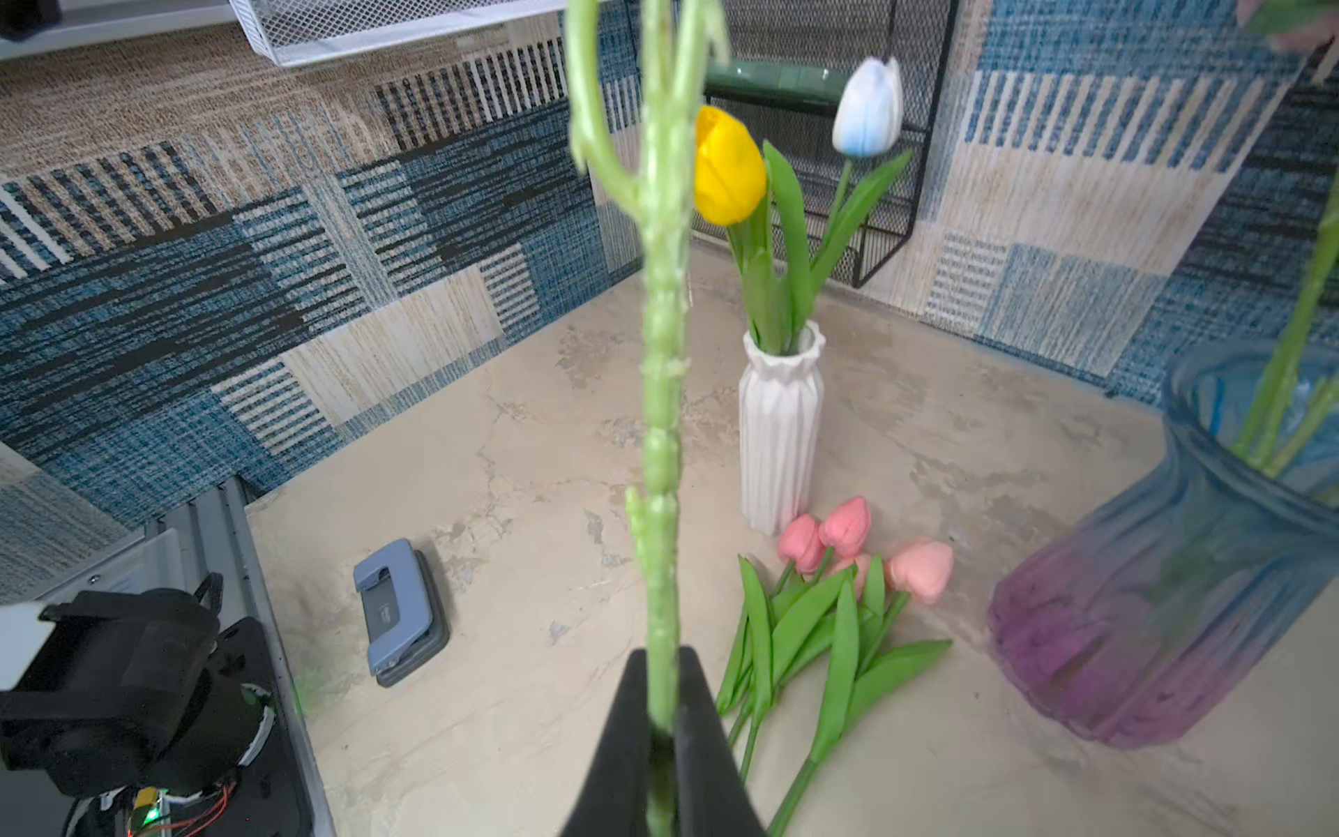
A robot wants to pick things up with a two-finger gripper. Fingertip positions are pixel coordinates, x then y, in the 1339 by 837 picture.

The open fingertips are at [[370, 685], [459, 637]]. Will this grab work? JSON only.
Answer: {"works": false, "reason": "off_balance"}

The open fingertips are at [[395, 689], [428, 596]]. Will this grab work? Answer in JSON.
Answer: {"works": false, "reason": "finger_hits_object"}

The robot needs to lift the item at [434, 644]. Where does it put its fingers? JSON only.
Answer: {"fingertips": [[357, 638], [446, 584]]}

